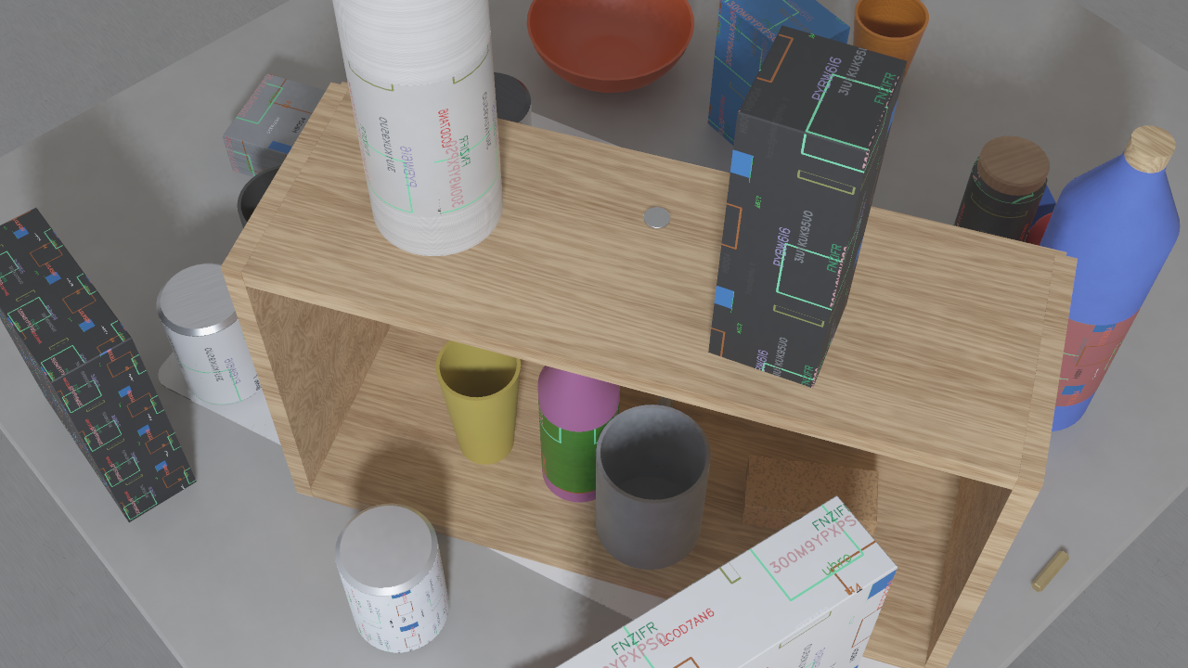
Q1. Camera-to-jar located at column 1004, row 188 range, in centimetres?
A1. 119.7 cm

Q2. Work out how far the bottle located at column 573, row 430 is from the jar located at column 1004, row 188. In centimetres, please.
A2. 43.3 cm

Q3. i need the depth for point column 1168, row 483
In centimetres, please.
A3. 118.1 cm

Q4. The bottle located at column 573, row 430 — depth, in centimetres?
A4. 105.9 cm

